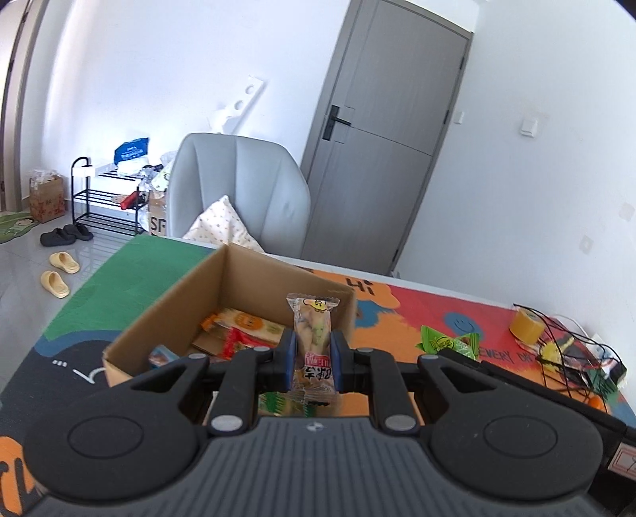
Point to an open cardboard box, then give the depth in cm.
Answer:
(254,275), 31.5 cm

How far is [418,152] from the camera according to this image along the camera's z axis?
1.764 metres

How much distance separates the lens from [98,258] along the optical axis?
1456 millimetres

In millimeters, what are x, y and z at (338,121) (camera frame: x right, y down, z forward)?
(150, -884, 1653)

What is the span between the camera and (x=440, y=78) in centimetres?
151.6

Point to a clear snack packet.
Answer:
(313, 342)

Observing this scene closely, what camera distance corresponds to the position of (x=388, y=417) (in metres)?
0.062

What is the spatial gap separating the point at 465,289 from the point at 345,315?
121.0 centimetres

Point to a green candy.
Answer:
(449, 341)

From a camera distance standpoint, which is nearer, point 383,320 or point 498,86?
point 383,320

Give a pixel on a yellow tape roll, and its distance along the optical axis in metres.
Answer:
(526,326), 0.490 metres

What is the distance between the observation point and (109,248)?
5.159ft

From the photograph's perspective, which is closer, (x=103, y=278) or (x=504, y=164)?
(x=103, y=278)

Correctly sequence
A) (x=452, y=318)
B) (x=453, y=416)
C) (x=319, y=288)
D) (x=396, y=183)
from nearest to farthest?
(x=453, y=416) → (x=319, y=288) → (x=452, y=318) → (x=396, y=183)

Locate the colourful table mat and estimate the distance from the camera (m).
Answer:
(406,314), 0.482 m

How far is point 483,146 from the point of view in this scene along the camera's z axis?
1.279 meters

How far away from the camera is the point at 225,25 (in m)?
1.294

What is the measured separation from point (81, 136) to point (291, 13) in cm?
167.8

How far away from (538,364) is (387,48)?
183.3 centimetres

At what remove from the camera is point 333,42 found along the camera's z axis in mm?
1405

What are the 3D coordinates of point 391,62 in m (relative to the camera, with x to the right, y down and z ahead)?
(0.485, -1.266, 1.472)

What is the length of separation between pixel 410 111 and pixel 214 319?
6.027 ft
